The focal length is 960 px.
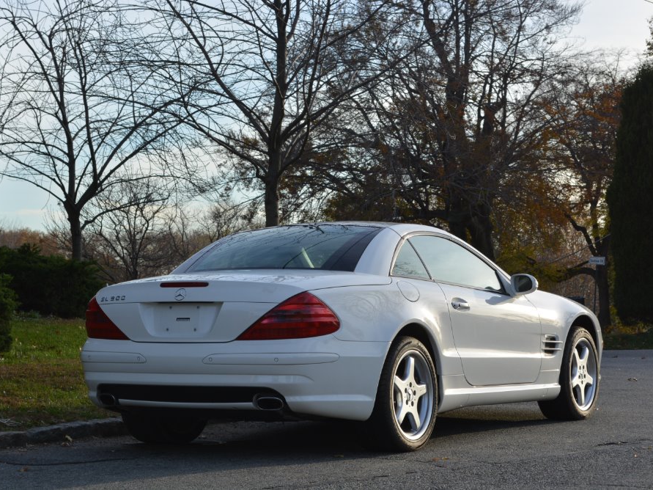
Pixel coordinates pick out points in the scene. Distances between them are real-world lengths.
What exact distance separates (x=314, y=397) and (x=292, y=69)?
718cm

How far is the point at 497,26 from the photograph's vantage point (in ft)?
51.4

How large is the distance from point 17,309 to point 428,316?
13.0 metres

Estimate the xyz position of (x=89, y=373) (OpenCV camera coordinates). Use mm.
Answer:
(-1435, 773, 5804)

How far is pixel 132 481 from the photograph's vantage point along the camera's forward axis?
499 cm

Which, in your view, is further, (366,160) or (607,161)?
(607,161)

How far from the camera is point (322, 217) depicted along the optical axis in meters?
19.3

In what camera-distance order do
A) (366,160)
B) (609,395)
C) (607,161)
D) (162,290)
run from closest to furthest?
(162,290), (609,395), (366,160), (607,161)

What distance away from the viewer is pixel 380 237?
632 centimetres

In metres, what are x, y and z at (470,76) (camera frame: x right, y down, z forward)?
(3.20, -3.72, 21.29)

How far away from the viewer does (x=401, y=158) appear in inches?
546

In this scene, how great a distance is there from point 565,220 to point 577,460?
27345 millimetres

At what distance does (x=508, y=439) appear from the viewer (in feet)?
21.6

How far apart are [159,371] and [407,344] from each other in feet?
4.89

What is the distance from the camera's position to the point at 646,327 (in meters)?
25.5

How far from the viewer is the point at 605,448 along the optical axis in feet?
20.0

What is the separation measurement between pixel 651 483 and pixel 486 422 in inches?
112

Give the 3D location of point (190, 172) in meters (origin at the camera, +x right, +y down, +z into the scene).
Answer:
(-1.97, -1.05, 13.88)

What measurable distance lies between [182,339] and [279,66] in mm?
7035

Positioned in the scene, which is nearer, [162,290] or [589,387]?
[162,290]

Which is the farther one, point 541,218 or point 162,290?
point 541,218

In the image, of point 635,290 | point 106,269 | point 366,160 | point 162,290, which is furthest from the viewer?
point 106,269

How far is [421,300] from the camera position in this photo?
6088 mm
